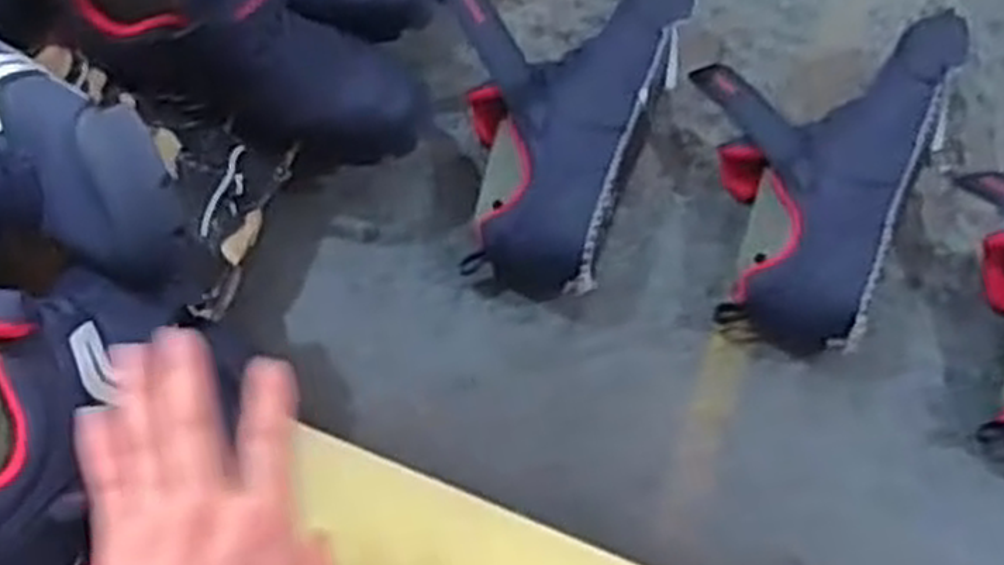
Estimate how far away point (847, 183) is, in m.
0.691
